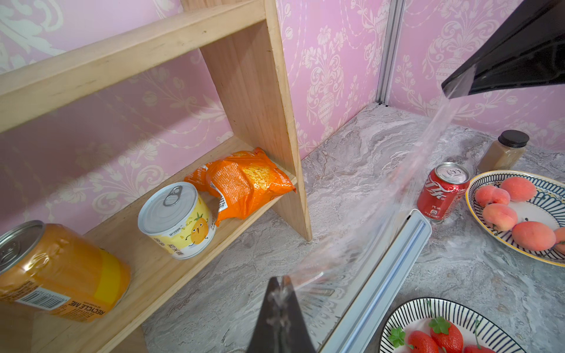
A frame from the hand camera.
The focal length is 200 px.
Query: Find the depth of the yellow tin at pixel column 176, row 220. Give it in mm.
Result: 233 millimetres
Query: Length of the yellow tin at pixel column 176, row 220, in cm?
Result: 9.6 centimetres
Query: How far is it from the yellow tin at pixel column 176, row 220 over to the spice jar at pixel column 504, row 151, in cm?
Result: 65.6 centimetres
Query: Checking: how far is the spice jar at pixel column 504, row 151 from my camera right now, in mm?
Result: 436 millimetres
